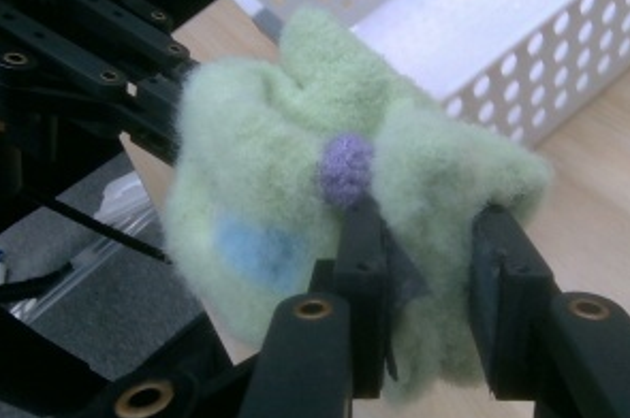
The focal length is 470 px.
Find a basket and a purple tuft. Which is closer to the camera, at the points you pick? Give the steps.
Basket: at (505, 13), depth ≈ 31.5 cm
Purple tuft: at (344, 169), depth ≈ 9.1 cm
Comparison: 9.1 < 31.5
Closer to the camera: purple tuft
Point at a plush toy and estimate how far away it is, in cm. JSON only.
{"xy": [312, 133], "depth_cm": 9.8}
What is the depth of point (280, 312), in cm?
6.5
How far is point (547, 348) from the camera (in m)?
0.067
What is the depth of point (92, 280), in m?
1.257
